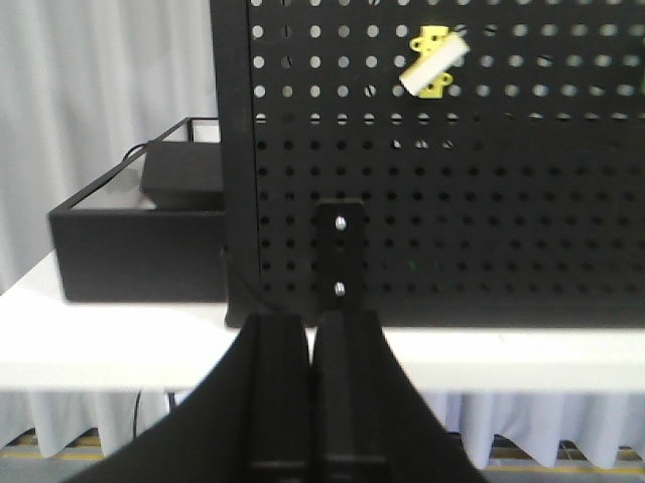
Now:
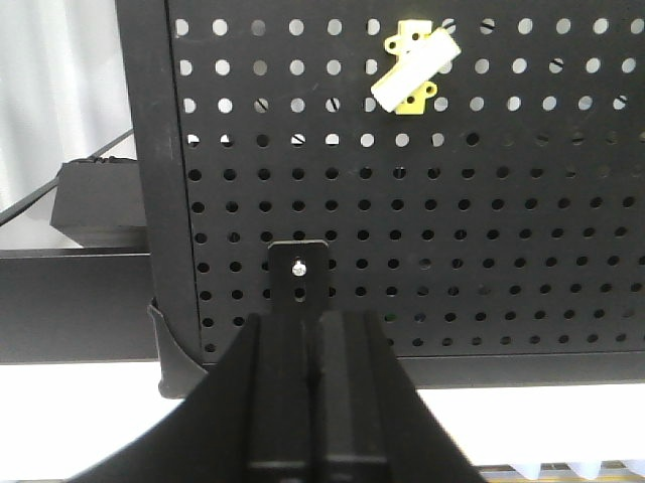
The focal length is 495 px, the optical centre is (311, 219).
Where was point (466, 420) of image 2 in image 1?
[474, 351]
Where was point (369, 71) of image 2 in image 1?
[398, 65]
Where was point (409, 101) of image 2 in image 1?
[429, 87]
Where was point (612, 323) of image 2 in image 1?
[599, 275]
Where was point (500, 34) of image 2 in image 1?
[500, 36]
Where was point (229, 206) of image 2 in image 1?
[287, 171]
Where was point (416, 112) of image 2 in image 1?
[435, 96]
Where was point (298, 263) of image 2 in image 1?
[340, 218]
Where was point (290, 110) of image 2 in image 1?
[337, 94]
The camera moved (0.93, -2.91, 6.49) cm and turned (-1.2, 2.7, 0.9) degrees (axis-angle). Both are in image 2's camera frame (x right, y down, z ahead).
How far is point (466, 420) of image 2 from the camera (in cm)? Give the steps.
In image 1: (474, 351)
Lens distortion: small
Without the rotation = (474, 351) rotated by (1.2, -2.7, -0.9) degrees = (450, 336)
Shift in y = 336 − 420 = -84 px
Pixels from centre = 336 − 219 = 117 px
Depth = (focal length × move down − pixels from centre × move ahead) ÷ shift = (495 × (-2.91) − 117 × 6.49) ÷ (-84) = (-1440.45 − 759.33) ÷ (-84) = -2199.78 ÷ (-84) = 26.2 cm
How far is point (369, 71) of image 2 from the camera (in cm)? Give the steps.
In image 1: (398, 65)
Lens distortion: small
Without the rotation = (398, 65) rotated by (1.2, -2.7, -0.9) degrees = (372, 54)
Shift in y = 54 − 71 = -17 px
Pixels from centre = 54 − 219 = -165 px
Depth = (focal length × move down − pixels from centre × move ahead) ÷ shift = (495 × (-2.91) − (-165) × 6.49) ÷ (-17) = (-1440.45 − (-1070.85)) ÷ (-17) = -369.6 ÷ (-17) = 21.7 cm
